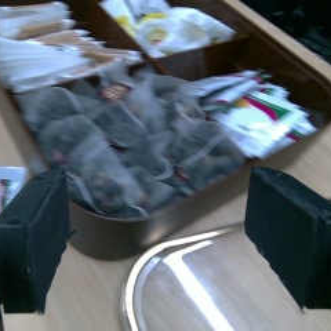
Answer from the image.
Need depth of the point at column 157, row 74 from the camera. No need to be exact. approximately 238 millimeters
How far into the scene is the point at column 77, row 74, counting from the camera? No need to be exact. approximately 224 millimeters
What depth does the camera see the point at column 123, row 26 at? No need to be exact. approximately 301 millimeters
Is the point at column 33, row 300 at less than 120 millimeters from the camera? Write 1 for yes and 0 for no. 1
